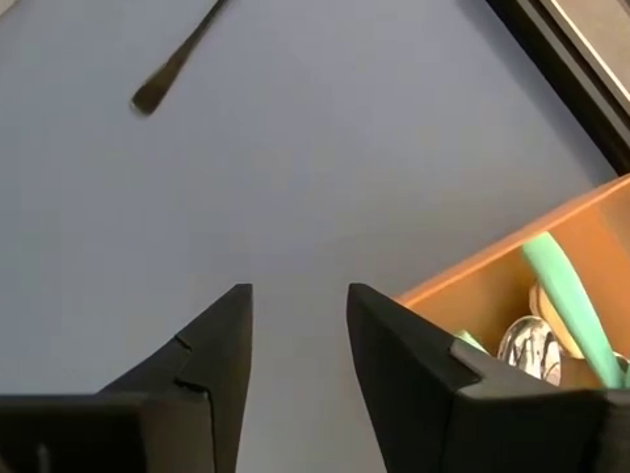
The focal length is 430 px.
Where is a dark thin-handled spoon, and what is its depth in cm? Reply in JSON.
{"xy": [147, 97], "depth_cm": 28.1}
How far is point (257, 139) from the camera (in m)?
0.279
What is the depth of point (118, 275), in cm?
26.6
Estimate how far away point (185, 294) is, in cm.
26.6
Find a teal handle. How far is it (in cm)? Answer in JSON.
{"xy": [544, 254], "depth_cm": 24.6}
